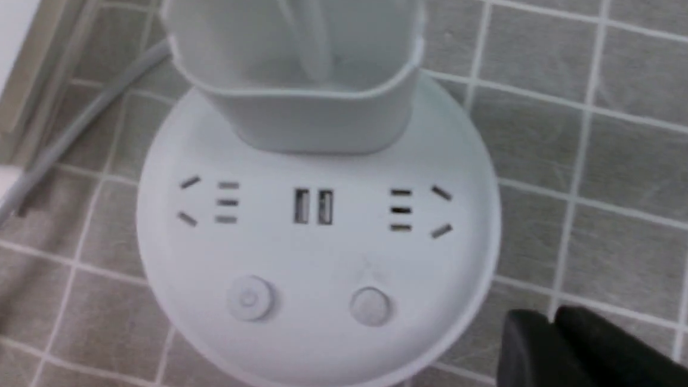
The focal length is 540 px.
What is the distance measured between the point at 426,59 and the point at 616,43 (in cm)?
7.8

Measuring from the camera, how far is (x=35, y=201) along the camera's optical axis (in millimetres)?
231

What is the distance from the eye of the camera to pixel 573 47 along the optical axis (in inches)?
8.95

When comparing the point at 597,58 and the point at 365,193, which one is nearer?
the point at 365,193

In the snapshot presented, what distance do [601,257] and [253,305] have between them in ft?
0.44

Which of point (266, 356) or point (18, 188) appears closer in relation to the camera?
point (266, 356)

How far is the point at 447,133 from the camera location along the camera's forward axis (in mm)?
196

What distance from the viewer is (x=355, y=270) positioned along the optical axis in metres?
0.19

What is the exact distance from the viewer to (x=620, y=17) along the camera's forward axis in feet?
0.75

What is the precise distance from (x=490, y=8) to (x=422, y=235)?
10.9cm

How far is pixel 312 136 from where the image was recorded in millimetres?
176

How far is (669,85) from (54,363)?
273 mm

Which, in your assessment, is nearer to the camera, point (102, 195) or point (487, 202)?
point (487, 202)

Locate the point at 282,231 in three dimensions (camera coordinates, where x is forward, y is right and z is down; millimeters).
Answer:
(192, -22, 13)

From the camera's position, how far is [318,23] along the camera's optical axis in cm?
16.0

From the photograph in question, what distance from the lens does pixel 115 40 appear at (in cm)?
24.2

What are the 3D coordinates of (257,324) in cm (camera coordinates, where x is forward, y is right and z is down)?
(18.7, -3.0, 4.5)

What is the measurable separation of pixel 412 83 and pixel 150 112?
0.432 feet

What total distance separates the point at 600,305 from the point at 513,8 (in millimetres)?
128

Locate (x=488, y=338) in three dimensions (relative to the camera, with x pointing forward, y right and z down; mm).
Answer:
(208, 56, 56)

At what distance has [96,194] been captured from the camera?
23.0cm
